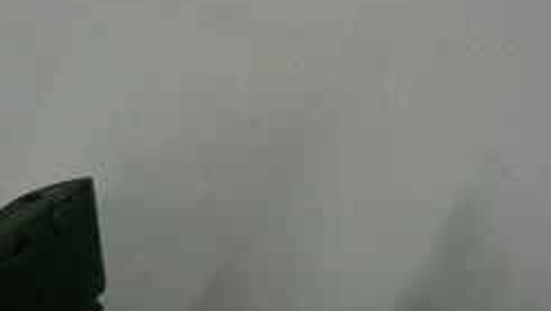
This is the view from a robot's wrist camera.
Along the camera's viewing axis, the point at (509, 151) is 149 mm out.
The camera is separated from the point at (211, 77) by 157 mm.
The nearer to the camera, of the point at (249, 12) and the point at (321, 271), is the point at (321, 271).
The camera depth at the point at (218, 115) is 150 mm.
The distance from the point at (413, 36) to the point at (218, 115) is 73 mm.
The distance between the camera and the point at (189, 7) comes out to 169 mm.
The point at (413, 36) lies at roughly 169 mm from the camera.
